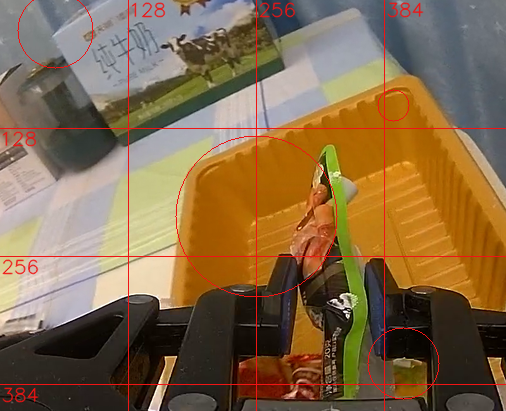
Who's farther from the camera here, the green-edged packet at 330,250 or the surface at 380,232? the surface at 380,232
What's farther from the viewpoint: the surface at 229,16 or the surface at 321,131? the surface at 229,16
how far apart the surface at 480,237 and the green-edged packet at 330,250 15.1 cm
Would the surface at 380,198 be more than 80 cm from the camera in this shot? no
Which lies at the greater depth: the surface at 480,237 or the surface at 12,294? the surface at 12,294
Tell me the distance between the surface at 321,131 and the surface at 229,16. 28.6 cm
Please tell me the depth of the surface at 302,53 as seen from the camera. 64.8 cm
